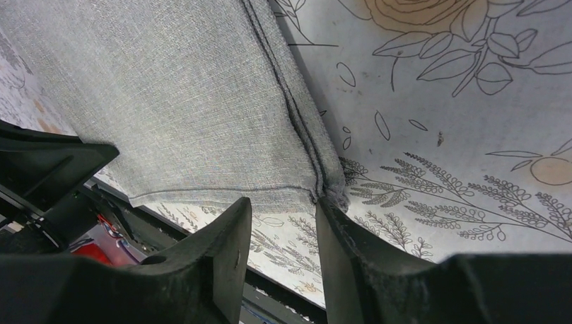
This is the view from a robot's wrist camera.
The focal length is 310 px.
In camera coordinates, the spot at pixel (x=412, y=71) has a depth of 0.103 metres.
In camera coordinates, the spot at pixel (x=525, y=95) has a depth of 0.089 metres.
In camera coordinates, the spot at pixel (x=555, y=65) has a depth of 0.081 metres.
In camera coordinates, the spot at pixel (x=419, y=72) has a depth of 0.102 metres.
